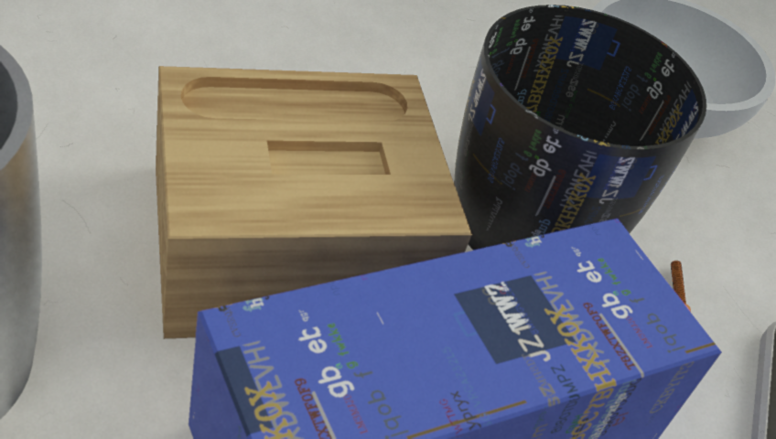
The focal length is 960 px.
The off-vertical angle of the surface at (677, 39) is 30 deg.
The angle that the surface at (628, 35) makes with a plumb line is 0 deg.
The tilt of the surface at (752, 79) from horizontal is 79 deg.
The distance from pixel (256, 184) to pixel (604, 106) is 6 in.
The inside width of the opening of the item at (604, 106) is 3 in.
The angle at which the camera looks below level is 44 deg.
